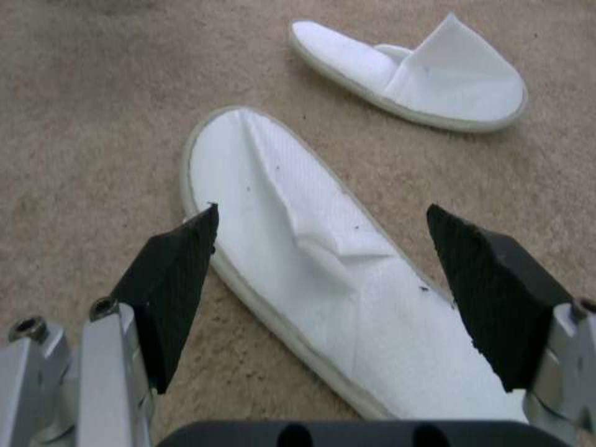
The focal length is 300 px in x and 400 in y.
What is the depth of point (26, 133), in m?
0.217
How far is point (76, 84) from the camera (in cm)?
25.0
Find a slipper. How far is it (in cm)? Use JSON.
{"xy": [323, 274], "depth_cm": 16.4}
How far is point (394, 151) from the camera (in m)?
0.261
